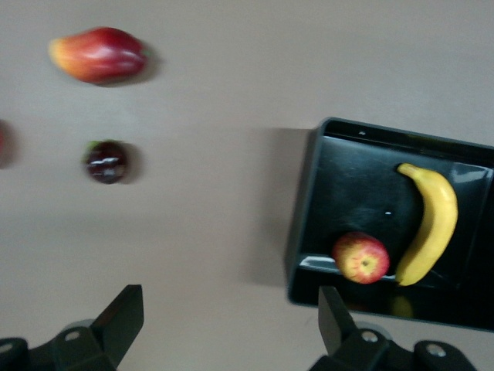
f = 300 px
Q1. Robot, how far forward along the approach axis is the tray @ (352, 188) from your fingertips?
A1. It's 308mm.

Q2. Robot, how far forward along the approach axis is the apple @ (360, 256) from your fingertips?
A2. It's 248mm.

Q3. Robot, how far forward along the approach axis is the red fruit @ (102, 54) from your fingertips?
A3. It's 230mm.

Q4. Robot, how far forward along the approach axis is the banana @ (429, 243) from your fingertips?
A4. It's 276mm.

Q5. Robot, how far forward along the approach axis is the small dark fruit @ (106, 158) from your fingertips?
A5. It's 247mm.

